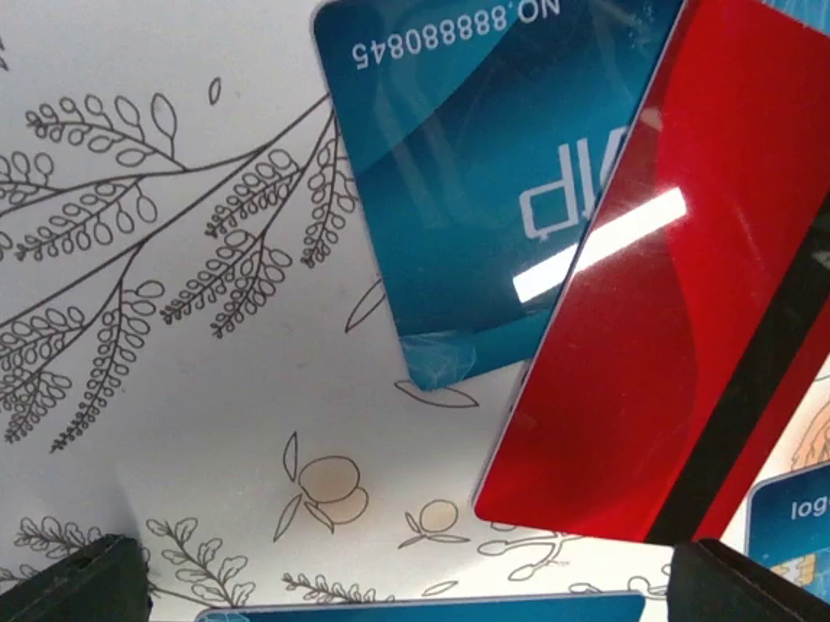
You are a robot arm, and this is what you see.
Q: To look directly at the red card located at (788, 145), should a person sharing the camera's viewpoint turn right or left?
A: Right.
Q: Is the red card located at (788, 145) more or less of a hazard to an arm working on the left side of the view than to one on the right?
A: Less.
